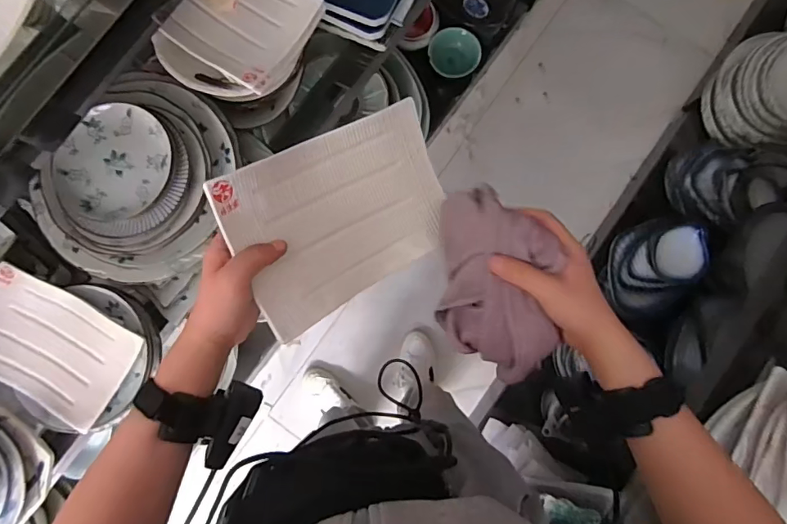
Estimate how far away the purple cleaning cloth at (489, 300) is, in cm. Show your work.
Endpoints: (513, 210), (505, 383)
Actual span: about 15.3 cm
Span in the image = sqrt((513 - 505)^2 + (383 - 210)^2) = 173 px
Focal length: about 480 px
Distance from the camera = focal length * actual span / span in the image = 480 * 15.3 / 173 = 42.5 cm
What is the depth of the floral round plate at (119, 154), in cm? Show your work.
Endpoints: (51, 160), (172, 160)
Actual span: about 14.8 cm
Span in the image = 172 - 51 = 121 px
Distance from the camera = focal length * actual span / span in the image = 480 * 14.8 / 121 = 58.7 cm
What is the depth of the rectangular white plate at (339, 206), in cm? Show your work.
Endpoints: (228, 247), (431, 162)
Actual span: about 20.2 cm
Span in the image = sqrt((431 - 228)^2 + (247 - 162)^2) = 220 px
Distance from the camera = focal length * actual span / span in the image = 480 * 20.2 / 220 = 44.1 cm
